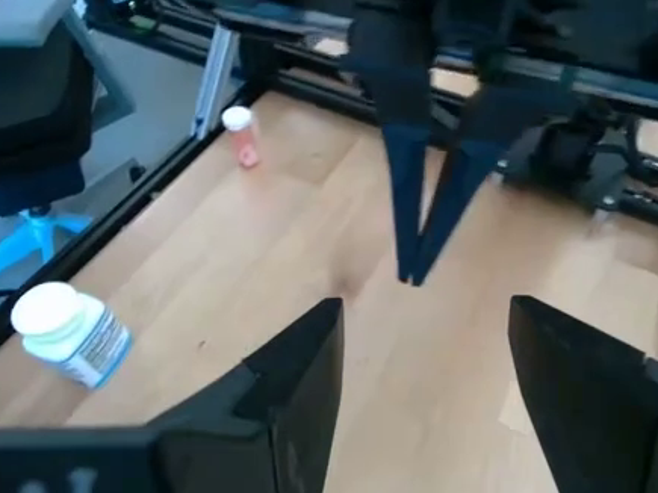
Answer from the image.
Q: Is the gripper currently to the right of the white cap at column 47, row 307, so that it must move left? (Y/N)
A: Y
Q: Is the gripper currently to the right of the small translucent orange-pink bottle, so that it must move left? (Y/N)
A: Y
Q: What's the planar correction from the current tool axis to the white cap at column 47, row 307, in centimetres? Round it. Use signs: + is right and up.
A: (-23, -10)
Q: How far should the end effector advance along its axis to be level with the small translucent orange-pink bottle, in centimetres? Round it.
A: 38
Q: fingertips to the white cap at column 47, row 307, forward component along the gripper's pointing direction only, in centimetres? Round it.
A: 19
